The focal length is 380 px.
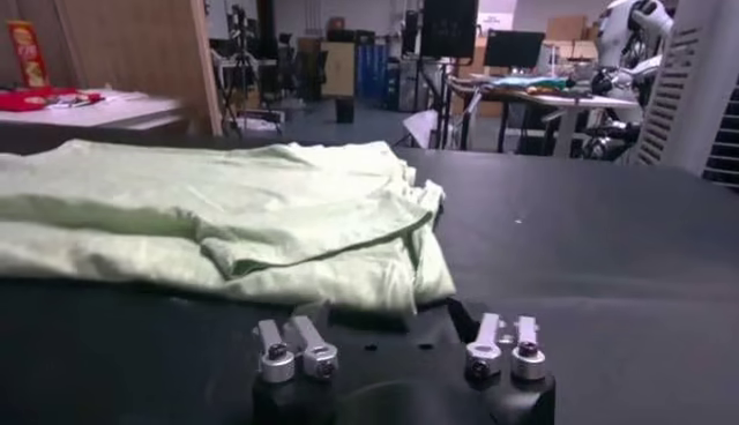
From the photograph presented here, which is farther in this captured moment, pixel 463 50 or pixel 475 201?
pixel 463 50

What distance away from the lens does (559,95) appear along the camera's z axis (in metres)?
1.51

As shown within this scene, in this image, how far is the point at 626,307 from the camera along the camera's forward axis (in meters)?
0.25

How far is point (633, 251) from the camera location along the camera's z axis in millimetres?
330

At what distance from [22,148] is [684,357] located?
82.6 cm

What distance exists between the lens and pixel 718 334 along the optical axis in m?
0.23

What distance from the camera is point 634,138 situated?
1306 millimetres

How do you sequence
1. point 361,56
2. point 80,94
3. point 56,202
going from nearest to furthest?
point 56,202 < point 80,94 < point 361,56

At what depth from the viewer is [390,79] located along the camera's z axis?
260.79 inches

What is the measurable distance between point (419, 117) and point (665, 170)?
9.439 ft

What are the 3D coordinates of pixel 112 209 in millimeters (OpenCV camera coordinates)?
(-219, -8, 318)

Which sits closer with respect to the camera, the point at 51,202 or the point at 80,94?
the point at 51,202

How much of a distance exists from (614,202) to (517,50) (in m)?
3.67

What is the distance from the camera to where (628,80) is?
7.029 ft

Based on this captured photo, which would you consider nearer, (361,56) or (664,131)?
(664,131)

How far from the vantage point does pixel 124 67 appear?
145.2cm

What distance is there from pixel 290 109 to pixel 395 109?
1.75 meters

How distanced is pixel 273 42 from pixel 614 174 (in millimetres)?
7217

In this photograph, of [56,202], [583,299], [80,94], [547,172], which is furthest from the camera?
[80,94]

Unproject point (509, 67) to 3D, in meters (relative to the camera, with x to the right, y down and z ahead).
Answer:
(1.330, -1.462, 3.652)

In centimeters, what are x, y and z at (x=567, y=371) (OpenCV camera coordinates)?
(10.4, 8.1, 20.1)

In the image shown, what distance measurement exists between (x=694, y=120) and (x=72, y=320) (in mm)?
1242

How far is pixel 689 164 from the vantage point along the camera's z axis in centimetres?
95.7
